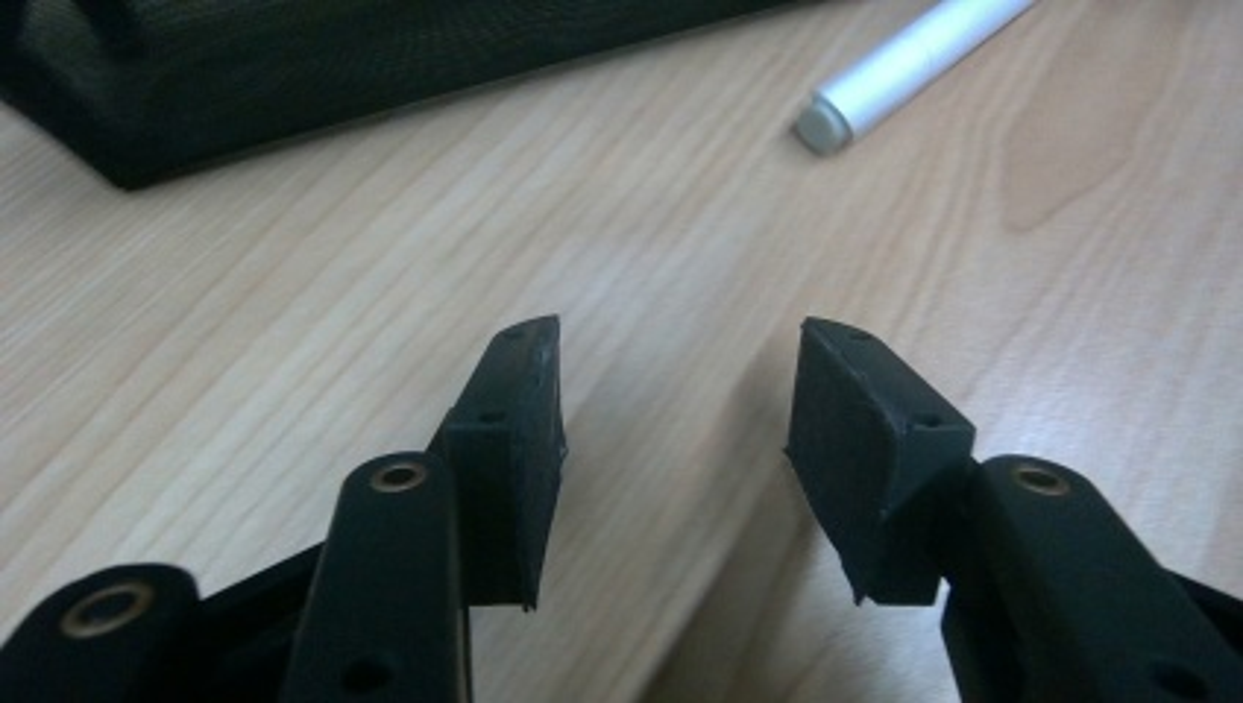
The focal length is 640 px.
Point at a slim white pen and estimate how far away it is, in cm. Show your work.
Pixel: (883, 80)
Edge pixels: (895, 38), (927, 83)
Span in the image = sqrt((927 - 895)^2 + (83 - 38)^2) = 55 px
Physical span ≈ 1.2 cm
Distance from the camera = focal length * physical span / span in the image = 640 * 1.2 / 55 = 14.0 cm
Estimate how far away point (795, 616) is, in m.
0.10
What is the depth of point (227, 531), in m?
0.11
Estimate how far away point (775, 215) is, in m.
0.13
